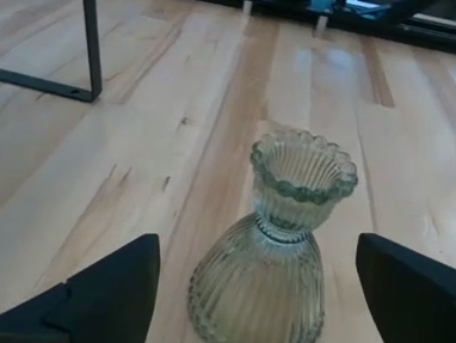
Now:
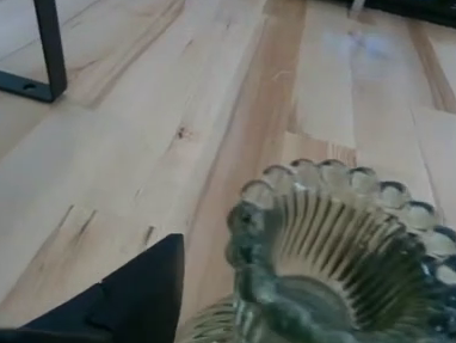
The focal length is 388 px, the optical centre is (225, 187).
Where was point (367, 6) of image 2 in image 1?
[328, 27]
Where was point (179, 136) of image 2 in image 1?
[183, 123]
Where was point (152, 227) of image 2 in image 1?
[169, 177]
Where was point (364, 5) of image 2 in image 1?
[326, 26]
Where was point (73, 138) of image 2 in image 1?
[110, 124]
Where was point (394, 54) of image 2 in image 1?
[347, 64]
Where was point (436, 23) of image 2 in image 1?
[386, 39]
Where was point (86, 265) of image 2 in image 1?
[129, 196]
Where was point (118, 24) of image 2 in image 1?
[132, 46]
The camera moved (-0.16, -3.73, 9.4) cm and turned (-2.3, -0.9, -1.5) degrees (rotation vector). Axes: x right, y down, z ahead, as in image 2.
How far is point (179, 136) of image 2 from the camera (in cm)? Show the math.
Match in image 1: (183, 123)
Lens distortion: small
Without the rotation = (183, 123) rotated by (2.3, 0.9, 1.5) degrees = (191, 106)
Disparity in y = 106 - 136 = -30 px
Pixels from centre = 106 - 187 = -81 px
Depth = (focal length * move down - pixels from centre * move ahead) / disparity = (388 * (-3.73) - (-81) * 9.4) / (-30) = (-1447.24 - (-761.4)) / (-30) = -685.84 / (-30) = 22.9 cm
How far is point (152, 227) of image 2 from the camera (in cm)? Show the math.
Match in image 1: (169, 177)
Lens distortion: small
Without the rotation = (169, 177) rotated by (2.3, 0.9, 1.5) degrees = (176, 160)
Disparity in y = 160 - 227 = -67 px
Pixels from centre = 160 - 187 = -27 px
Depth = (focal length * move down - pixels from centre * move ahead) / disparity = (388 * (-3.73) - (-27) * 9.4) / (-67) = (-1447.24 - (-253.8)) / (-67) = -1193.44 / (-67) = 17.8 cm
